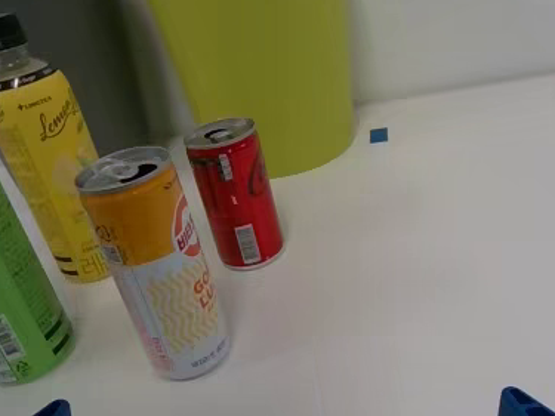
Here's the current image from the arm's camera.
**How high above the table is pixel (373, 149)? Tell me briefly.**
It's 0.0 inches up.

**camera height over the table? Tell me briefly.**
The camera is at 9.5 inches.

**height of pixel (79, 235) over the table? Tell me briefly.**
It's 1.7 inches up.

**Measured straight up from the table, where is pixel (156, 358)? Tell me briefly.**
It's 0.8 inches up.

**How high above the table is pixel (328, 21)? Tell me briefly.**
Its height is 5.1 inches.

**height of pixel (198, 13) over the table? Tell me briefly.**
It's 6.5 inches up.

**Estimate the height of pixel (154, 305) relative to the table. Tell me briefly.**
Its height is 2.4 inches.

